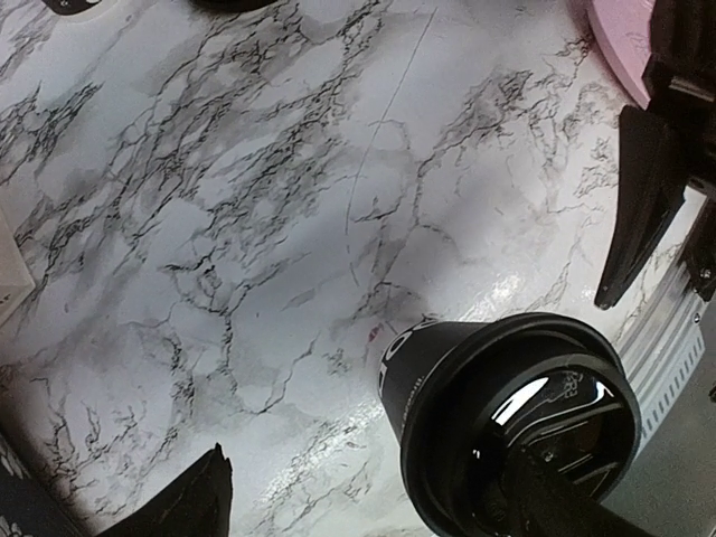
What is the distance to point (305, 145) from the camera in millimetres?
210

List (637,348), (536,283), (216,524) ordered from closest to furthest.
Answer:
(216,524)
(536,283)
(637,348)

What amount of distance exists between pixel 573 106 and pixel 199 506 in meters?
0.331

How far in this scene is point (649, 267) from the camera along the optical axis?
26.4 cm

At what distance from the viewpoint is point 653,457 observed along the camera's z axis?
0.274 m

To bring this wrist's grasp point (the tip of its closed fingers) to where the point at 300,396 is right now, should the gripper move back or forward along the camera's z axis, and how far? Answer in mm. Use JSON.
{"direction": "forward", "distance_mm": 115}

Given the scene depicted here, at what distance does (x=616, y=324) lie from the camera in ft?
0.837

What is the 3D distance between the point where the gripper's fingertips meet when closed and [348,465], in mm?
136

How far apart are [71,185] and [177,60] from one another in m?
0.103

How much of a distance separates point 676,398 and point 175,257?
451 millimetres

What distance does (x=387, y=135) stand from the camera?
21.9 cm

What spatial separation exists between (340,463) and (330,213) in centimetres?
15.1

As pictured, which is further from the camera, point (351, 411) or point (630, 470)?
point (630, 470)

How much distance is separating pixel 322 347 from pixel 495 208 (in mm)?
139

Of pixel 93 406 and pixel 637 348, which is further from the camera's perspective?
pixel 637 348

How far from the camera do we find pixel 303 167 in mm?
210

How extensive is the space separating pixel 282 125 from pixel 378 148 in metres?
0.059

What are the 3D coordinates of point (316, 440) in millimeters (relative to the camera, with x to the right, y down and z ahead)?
(-29, 98, 209)

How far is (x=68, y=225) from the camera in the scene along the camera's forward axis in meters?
0.181

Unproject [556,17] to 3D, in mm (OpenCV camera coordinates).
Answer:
(170, -230, 251)

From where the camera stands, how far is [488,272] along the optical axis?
231 mm

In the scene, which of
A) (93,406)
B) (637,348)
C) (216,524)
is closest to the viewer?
(216,524)

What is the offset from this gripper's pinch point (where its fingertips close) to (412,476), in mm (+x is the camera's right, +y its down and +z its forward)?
(13, 8, 11)

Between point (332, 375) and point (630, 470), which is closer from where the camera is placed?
point (332, 375)

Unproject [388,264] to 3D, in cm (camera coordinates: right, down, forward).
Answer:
(1.4, -0.7, 21.9)

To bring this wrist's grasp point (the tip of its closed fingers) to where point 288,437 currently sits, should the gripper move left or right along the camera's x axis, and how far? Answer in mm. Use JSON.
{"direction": "left", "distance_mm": 46}

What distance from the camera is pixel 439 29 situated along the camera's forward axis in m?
0.228
